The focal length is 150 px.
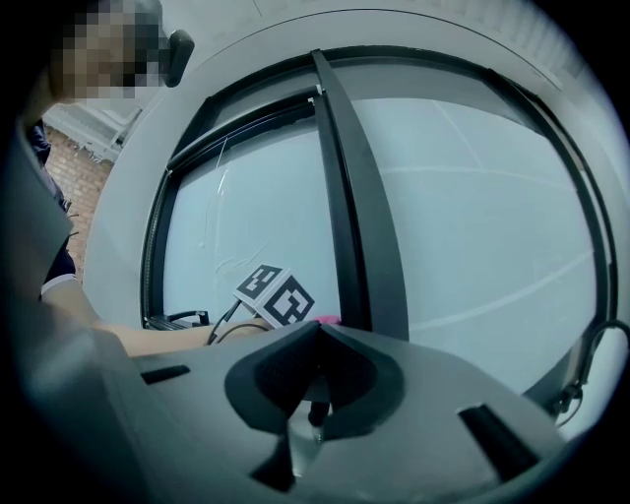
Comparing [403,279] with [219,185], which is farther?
[219,185]

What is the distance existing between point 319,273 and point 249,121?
0.610 metres

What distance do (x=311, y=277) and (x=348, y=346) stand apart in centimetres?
27.1

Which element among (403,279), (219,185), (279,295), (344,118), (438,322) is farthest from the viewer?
(219,185)

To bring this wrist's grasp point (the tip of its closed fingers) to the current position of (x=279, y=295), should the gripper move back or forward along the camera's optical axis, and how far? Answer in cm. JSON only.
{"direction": "forward", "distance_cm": 4.5}

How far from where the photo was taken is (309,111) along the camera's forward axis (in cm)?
42.6

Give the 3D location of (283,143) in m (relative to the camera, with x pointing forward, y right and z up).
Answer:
(0.452, -0.112, 0.376)

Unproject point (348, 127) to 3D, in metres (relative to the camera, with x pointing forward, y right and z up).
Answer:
(0.296, 0.080, 0.298)

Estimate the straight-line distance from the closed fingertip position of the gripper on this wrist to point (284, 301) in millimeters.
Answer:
55

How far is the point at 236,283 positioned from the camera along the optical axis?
386mm

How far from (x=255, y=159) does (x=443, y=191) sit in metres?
0.589

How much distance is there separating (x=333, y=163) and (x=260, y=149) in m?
0.360

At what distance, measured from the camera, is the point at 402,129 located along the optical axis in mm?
339

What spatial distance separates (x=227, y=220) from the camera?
439 millimetres

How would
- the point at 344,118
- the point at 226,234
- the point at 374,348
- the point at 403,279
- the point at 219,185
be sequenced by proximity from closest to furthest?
the point at 374,348
the point at 403,279
the point at 344,118
the point at 226,234
the point at 219,185

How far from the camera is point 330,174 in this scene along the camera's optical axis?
28.6 centimetres

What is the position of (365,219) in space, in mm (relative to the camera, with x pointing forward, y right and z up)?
(246, 86, 53)

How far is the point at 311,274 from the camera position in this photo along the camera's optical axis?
0.343m

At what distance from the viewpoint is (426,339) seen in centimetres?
24.1

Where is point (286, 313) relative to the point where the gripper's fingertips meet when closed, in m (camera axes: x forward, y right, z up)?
(0.045, -0.024, -0.016)

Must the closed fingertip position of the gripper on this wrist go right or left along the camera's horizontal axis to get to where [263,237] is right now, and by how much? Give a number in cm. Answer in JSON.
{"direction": "left", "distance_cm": 13.7}

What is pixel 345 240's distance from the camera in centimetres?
25.5

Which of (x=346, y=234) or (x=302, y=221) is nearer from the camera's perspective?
(x=346, y=234)

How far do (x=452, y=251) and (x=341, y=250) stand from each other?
0.259 meters

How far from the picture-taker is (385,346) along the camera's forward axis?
67 mm

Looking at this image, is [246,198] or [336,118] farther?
[246,198]

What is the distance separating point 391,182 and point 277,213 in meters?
0.307
